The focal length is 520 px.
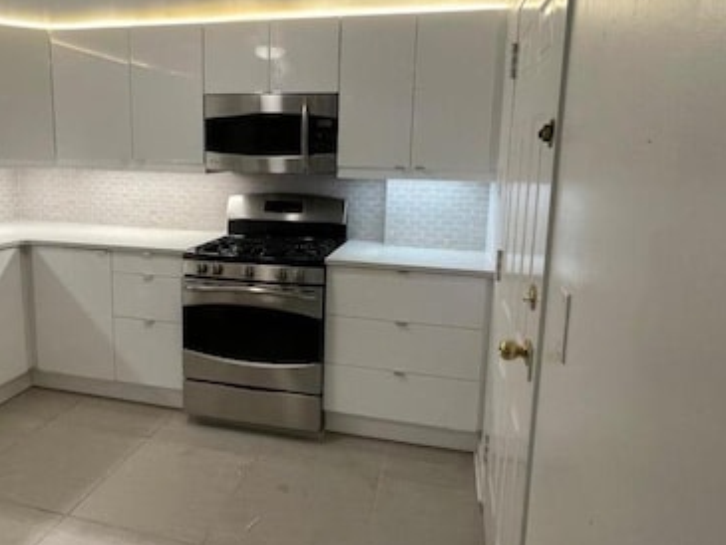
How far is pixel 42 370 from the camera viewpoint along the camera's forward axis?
10.5 ft

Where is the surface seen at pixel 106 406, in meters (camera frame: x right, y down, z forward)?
(-1.57, 0.80, 3.10)

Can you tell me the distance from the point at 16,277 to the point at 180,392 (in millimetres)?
1209

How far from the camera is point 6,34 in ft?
9.26

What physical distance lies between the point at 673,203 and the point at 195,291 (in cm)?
255

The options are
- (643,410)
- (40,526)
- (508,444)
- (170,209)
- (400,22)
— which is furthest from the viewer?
(170,209)

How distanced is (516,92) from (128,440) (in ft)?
8.34

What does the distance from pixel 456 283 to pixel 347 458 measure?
1048mm

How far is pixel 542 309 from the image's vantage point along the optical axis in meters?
1.27

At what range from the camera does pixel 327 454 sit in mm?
2773

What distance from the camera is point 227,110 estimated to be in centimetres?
284

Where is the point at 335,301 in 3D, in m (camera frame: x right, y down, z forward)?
(-0.17, 0.14, 2.76)

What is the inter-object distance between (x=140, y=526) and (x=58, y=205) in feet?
8.02

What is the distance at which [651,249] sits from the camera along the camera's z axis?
2.24 ft

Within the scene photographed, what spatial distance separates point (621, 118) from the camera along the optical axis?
0.79 m

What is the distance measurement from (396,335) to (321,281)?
48cm

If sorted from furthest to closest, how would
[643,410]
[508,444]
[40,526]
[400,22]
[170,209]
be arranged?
[170,209], [400,22], [40,526], [508,444], [643,410]

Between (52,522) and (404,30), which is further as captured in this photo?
(404,30)

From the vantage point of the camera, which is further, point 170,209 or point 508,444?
point 170,209

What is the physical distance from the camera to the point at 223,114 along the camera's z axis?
286 cm

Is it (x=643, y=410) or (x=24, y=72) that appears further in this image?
(x=24, y=72)

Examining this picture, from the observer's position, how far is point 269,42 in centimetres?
273

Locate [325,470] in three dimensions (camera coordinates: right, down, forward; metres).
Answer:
(-0.21, 0.95, 2.63)
